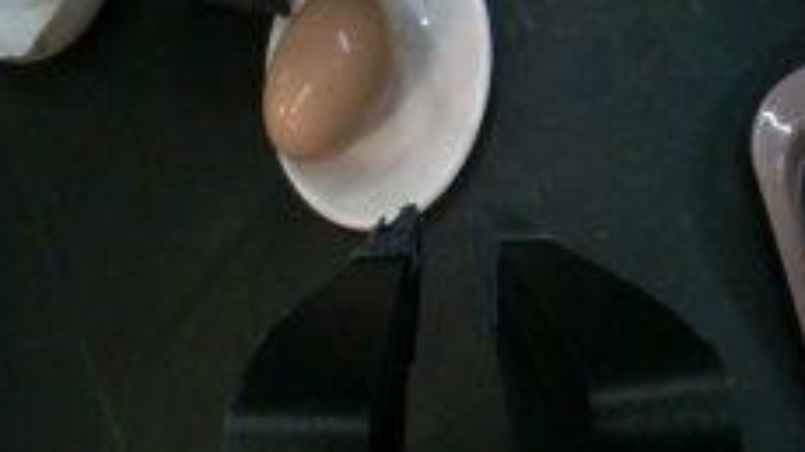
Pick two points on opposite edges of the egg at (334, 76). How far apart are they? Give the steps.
Real span: about 4.4 cm
Edges: (277, 48), (387, 103)
Apparent span = sqrt((387 - 277)^2 + (103 - 48)^2) = 123 px
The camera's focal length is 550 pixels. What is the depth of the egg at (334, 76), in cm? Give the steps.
Depth = focal length * real span / apparent span = 550 * 4.4 / 123 = 19.7 cm
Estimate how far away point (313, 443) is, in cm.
7.0
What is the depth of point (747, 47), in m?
0.19
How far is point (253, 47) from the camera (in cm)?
26.2
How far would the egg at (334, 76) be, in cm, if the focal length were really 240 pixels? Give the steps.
Depth = focal length * real span / apparent span = 240 * 4.4 / 123 = 8.6 cm
